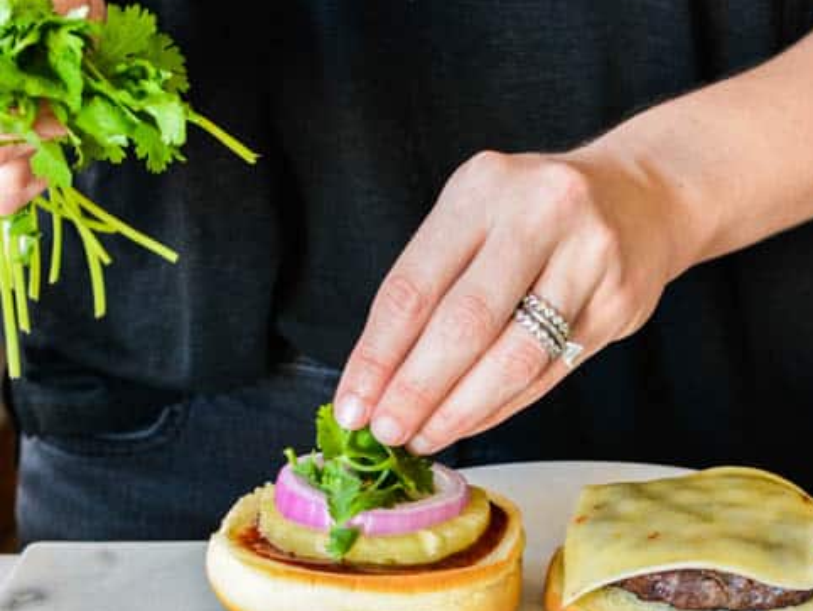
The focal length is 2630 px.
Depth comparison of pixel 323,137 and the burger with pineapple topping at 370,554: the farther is pixel 323,137.
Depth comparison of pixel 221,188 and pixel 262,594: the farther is pixel 221,188.
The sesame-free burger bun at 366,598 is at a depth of 0.926 m.
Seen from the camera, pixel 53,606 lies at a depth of 1.016 m.
